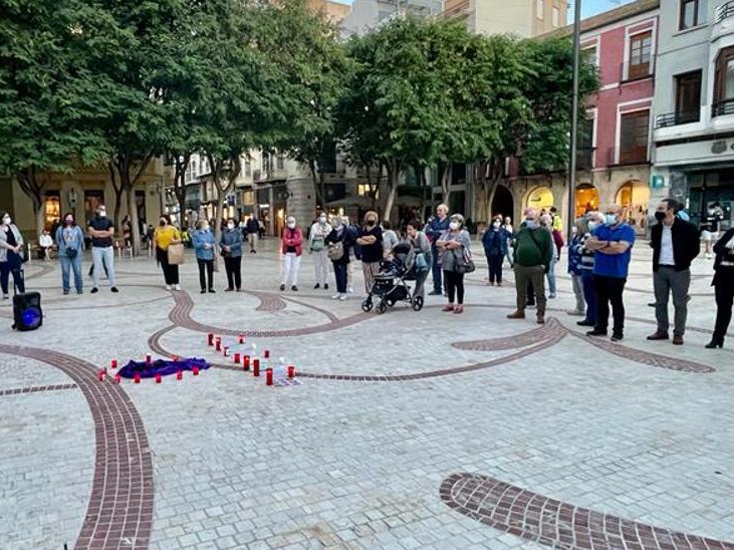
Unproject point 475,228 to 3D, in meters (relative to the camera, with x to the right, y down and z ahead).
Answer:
(7.44, -3.33, 44.22)

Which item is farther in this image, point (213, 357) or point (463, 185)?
point (463, 185)

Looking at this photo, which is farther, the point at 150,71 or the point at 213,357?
the point at 150,71

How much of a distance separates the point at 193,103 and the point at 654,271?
1683cm

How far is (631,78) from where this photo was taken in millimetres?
35837

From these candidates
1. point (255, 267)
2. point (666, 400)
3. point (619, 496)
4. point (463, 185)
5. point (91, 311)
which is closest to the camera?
point (619, 496)

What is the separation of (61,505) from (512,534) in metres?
2.71

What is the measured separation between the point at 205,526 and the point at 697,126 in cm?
3373

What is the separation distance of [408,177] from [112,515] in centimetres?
4858

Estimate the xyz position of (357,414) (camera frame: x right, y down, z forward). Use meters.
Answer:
(-0.10, 1.25, 5.39)

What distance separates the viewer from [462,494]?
158 inches

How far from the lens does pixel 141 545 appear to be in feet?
10.2

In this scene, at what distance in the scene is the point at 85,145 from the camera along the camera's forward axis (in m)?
19.3

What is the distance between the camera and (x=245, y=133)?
22509 mm

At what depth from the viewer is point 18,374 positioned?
20.2 feet

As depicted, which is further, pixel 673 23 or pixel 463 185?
pixel 463 185

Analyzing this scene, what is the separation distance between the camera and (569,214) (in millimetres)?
19726

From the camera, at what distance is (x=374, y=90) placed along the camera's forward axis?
94.9 ft

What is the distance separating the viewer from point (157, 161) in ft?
111

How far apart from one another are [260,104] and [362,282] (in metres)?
10.4

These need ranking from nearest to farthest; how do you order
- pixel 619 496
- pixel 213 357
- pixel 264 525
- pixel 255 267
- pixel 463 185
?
pixel 264 525, pixel 619 496, pixel 213 357, pixel 255 267, pixel 463 185

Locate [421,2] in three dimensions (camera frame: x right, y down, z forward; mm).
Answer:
(4409, -23702, 53059)

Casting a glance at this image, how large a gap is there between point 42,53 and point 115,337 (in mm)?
14851
